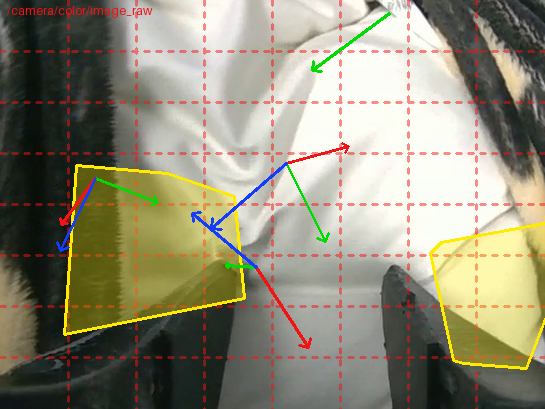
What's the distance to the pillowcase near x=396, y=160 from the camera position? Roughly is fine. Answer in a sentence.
Relative to the camera, the pillowcase near x=396, y=160 sits at a depth of 145 mm.

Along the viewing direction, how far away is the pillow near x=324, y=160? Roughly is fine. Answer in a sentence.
The distance between the camera and the pillow near x=324, y=160 comes out to 145 mm.

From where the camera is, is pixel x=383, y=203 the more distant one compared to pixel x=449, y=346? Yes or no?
yes

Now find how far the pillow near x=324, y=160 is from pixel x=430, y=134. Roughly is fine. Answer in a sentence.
The real-world distance between pixel x=430, y=134 and the pillow near x=324, y=160 is approximately 32 mm.

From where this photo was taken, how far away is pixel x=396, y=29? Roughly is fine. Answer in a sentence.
The range from the camera to pixel x=396, y=29 is 159 mm.

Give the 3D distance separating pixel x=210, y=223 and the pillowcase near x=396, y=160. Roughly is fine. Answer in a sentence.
The 3D distance between pixel x=210, y=223 and the pillowcase near x=396, y=160 comes to 55 mm.

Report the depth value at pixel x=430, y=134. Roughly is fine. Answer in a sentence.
Along the camera's viewing axis, pixel x=430, y=134 is 146 mm out.

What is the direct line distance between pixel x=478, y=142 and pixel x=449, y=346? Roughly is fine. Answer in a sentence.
Pixel x=478, y=142 and pixel x=449, y=346 are 80 mm apart.

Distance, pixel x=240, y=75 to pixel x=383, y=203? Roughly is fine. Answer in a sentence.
Measured in 3D, the distance from pixel x=240, y=75 to pixel x=383, y=203 is 54 mm.

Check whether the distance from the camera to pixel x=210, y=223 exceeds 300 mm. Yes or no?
no

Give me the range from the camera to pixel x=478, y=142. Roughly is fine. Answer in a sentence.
Pixel x=478, y=142 sits 145 mm from the camera.

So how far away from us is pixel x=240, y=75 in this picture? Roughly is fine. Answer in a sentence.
From the viewpoint of this photo, pixel x=240, y=75 is 148 mm away.

